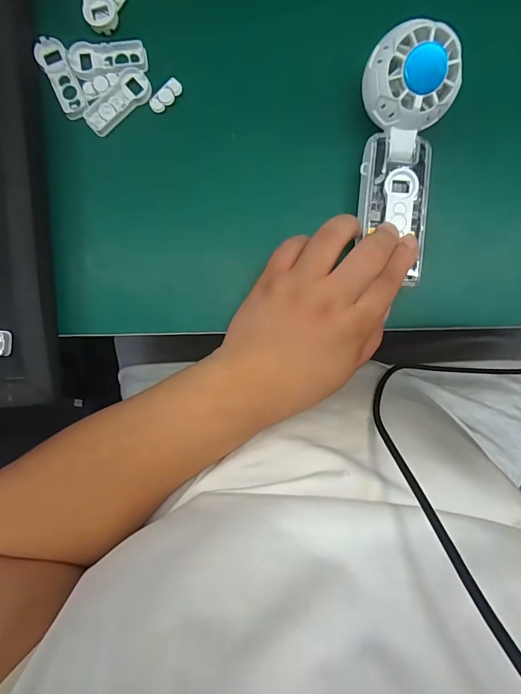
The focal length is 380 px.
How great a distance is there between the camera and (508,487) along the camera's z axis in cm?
29.1

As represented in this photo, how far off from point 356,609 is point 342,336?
148mm

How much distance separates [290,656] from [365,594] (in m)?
0.051

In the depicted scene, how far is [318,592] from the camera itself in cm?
18.9

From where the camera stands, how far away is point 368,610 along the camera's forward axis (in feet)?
0.613

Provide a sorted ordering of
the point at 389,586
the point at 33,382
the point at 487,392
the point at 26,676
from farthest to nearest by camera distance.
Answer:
the point at 487,392 → the point at 33,382 → the point at 389,586 → the point at 26,676

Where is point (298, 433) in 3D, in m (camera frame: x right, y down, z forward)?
(0.029, 0.065, 0.286)

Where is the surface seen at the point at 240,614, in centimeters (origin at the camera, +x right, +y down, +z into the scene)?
(-0.9, 12.3, 17.4)

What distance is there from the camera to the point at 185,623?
6.70 inches

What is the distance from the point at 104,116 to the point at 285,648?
354 mm

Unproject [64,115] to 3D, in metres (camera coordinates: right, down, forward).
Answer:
(-0.146, -0.172, 0.281)

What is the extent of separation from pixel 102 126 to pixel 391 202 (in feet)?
0.733

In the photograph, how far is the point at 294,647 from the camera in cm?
16.7

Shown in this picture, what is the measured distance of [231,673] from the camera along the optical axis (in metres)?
0.154

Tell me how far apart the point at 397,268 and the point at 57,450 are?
0.265 metres

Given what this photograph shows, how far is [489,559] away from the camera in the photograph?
21.4 cm

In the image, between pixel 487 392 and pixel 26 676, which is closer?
pixel 26 676

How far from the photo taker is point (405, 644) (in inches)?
6.97

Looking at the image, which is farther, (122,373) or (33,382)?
(122,373)

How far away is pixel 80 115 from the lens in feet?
0.932

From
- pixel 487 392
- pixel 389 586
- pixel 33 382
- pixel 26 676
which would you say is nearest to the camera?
pixel 26 676

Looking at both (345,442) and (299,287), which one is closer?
(299,287)

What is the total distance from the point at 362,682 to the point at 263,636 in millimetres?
45
